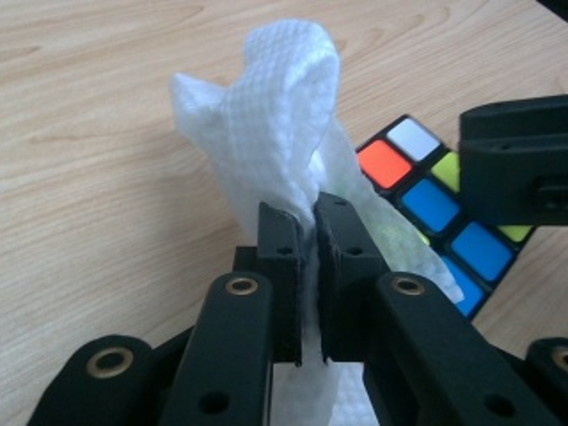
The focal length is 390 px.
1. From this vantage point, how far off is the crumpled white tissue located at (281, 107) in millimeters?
Somewhere near 73 mm.
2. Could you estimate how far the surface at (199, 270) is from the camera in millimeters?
Maybe 148 mm.
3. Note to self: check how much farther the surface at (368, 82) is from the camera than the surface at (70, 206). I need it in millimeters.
About 85 mm further away.
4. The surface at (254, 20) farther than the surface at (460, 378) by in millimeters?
Depth difference is 199 mm.
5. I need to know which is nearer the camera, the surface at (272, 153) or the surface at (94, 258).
The surface at (272, 153) is closer to the camera.
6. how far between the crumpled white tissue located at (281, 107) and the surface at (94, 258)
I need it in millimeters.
Estimated: 105 mm.
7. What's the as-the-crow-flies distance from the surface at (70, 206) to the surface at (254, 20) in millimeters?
Around 164 mm.
